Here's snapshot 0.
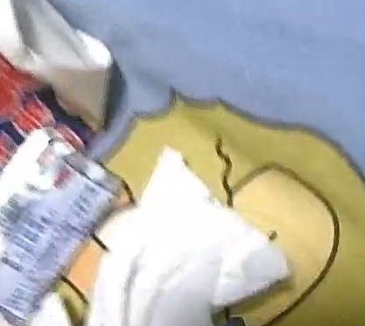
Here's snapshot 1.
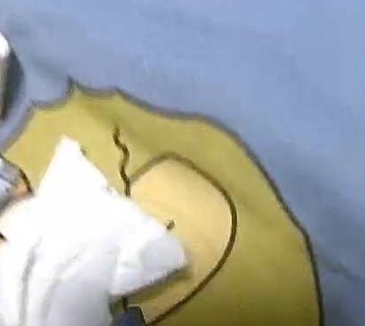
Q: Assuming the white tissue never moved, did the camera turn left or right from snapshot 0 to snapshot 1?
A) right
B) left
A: A) right
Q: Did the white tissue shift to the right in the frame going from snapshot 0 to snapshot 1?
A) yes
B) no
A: B) no
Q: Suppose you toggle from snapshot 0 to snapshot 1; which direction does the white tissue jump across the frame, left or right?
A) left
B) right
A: A) left
